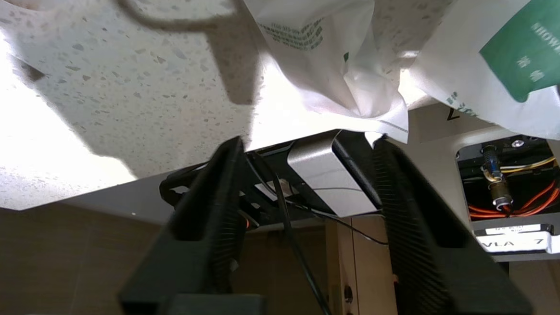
<question>Camera distance of the crumpled white packet at x=331, y=69?</question>
<answer>about 11.0 cm</answer>
<question>What's the z-distance of the point at x=69, y=273 from the camera?</question>
<answer>about 129.0 cm</answer>
<question>which one closer to camera, the point at x=80, y=54 or the point at x=505, y=157?</question>
<answer>the point at x=80, y=54</answer>
<question>What is the distance between the camera and the point at x=397, y=2?</question>
<answer>about 11.1 cm</answer>
<question>Quick one: depth of the point at x=440, y=32?</question>
<answer>about 12.1 cm</answer>
<question>Farther one, the point at x=160, y=128 or the point at x=524, y=27?</question>
<answer>the point at x=160, y=128</answer>
<question>Determine the distance from the crumpled white packet at x=331, y=69 to the point at x=524, y=27.</question>
<answer>about 5.7 cm</answer>
